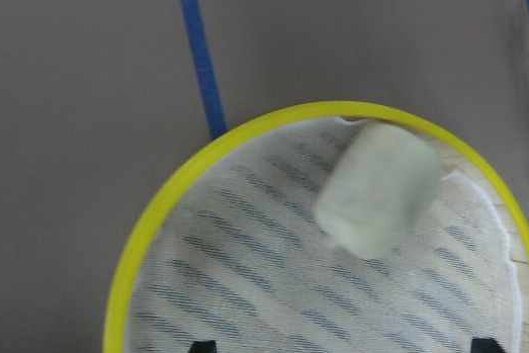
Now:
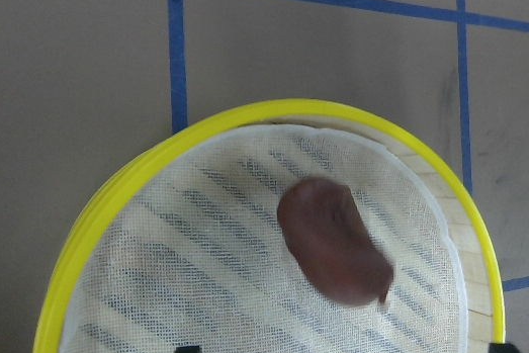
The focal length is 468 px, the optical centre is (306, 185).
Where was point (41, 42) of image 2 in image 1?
[45, 60]
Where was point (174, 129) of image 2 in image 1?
[211, 134]
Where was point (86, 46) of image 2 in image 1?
[95, 54]
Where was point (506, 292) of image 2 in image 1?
out of view
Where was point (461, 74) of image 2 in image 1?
out of view
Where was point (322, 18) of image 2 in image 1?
out of view
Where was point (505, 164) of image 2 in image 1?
out of view
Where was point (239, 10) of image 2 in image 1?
out of view
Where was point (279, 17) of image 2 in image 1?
out of view
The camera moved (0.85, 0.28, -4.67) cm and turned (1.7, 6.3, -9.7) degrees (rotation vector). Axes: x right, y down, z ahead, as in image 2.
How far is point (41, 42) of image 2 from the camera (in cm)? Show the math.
Match in image 1: (45, 60)
Lens distortion: small
With the camera's turn undone = (45, 60) rotated by (-1.7, -6.3, 9.7) degrees = (2, 18)
Parallax in x = 2 - 41 = -39 px
Pixels from centre = 2 - 306 = -304 px
Depth = (focal length * move right - pixels from centre * move ahead) / parallax = (468 * 0.85 - (-304) * (-4.67)) / (-39) = (397.8 - 1419.68) / (-39) = -1021.88 / (-39) = 26.2 cm
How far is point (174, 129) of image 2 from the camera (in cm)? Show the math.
Match in image 1: (211, 134)
Lens distortion: small
With the camera's turn undone = (211, 134) rotated by (-1.7, -6.3, 9.7) degrees = (166, 127)
Parallax in x = 166 - 174 = -8 px, too small to triangulate
Depth ~ 29.4 cm
